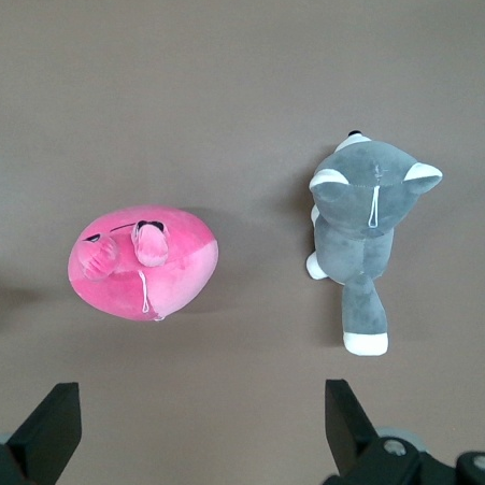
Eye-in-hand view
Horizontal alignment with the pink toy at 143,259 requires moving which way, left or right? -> Left.
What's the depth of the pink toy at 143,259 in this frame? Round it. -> 0.43m.
